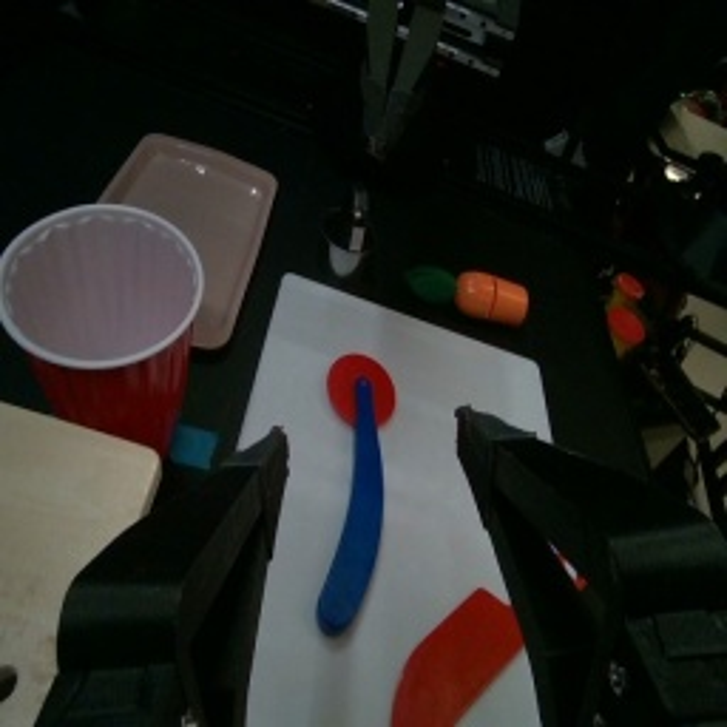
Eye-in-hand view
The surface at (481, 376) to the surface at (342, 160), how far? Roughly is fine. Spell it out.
eleven inches
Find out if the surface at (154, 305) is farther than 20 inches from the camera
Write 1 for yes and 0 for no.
0
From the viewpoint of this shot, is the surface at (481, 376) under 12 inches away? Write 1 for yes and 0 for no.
0
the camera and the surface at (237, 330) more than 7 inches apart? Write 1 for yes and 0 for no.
1
